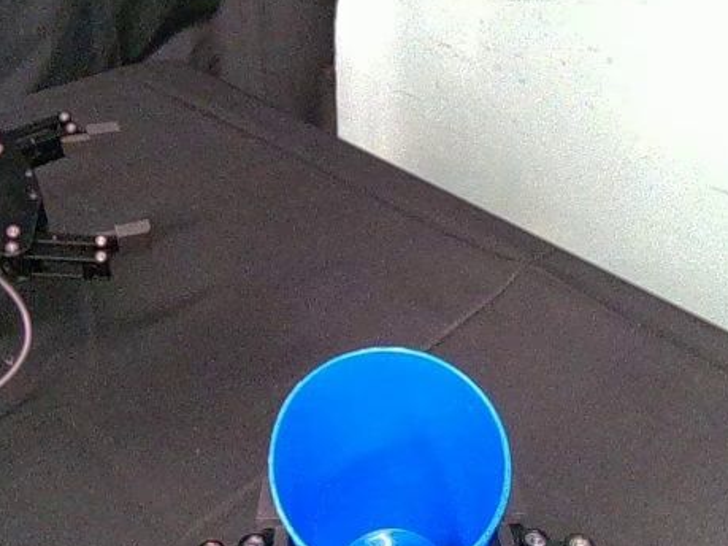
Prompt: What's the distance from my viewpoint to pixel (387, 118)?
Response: The distance between the camera and pixel (387, 118) comes out to 96.6 centimetres.

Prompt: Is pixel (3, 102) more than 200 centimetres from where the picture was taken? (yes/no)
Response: No.

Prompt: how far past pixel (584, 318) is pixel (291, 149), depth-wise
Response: The depth offset of pixel (291, 149) relative to pixel (584, 318) is 18.6 centimetres.

